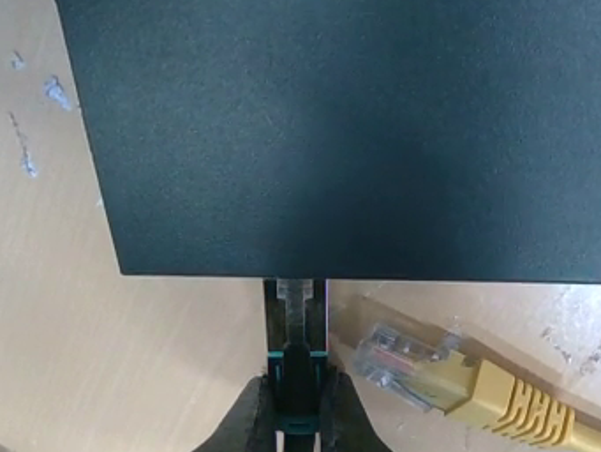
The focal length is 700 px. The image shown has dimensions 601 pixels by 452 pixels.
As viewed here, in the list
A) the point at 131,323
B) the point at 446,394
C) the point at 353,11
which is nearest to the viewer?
the point at 353,11

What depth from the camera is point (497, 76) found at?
95 millimetres

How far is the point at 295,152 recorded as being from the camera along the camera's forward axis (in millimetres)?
104

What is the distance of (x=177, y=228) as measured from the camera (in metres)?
0.113

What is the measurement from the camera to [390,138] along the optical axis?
10.1 cm

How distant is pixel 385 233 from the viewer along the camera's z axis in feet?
0.354

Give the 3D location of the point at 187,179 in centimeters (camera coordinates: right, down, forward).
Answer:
(-1.7, -0.7, 10.9)

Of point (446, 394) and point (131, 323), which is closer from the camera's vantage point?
point (446, 394)

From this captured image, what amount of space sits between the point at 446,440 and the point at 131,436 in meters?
0.074

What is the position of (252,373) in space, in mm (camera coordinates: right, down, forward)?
(-10, 32, 149)

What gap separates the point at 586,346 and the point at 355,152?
2.58 inches

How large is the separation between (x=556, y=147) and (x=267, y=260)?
47 mm

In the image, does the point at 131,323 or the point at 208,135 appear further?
the point at 131,323

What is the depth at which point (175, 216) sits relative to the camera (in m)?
0.112

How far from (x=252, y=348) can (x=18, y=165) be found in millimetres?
58

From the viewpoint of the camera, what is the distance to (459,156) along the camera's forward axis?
10.0 cm

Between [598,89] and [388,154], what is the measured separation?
29 mm

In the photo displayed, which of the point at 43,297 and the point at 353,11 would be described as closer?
the point at 353,11

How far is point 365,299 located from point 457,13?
0.061 m

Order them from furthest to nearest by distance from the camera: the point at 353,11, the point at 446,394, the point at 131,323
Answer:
the point at 131,323
the point at 446,394
the point at 353,11

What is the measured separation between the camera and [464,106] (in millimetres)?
97

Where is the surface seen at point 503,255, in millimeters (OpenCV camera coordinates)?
(31, 5, 106)

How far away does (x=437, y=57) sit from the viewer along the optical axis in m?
0.095
